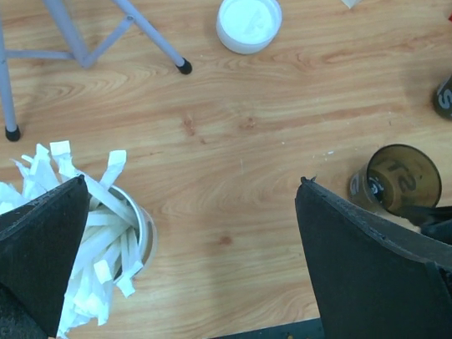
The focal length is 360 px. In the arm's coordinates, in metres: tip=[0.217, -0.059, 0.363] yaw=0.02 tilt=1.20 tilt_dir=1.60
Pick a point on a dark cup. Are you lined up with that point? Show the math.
Dark cup: pixel (396, 182)
Where the gripper would land if it went straight down: (193, 236)
Offset right in the image ~ 0.272 m
Offset up in the image ~ 0.071 m
Image right, in the arm's axes = (cos(yaw), sin(yaw)) = (cos(0.02), sin(0.02)) = (1.000, 0.020)
Image up, in the arm's axes = (-sin(yaw), cos(yaw)) = (-0.020, 1.000)
Move = offset right * image right + offset up * image up = 0.272 * (1.000, 0.020) + 0.071 * (-0.020, 1.000) = (0.271, 0.076) m
New position = tip + move = (0.217, -0.059) + (0.271, 0.076) = (0.488, 0.017) m
Distance to move = sqrt(0.271**2 + 0.076**2) = 0.281 m
Lined up (within 0.02 m)? 0.281 >= 0.02, so no
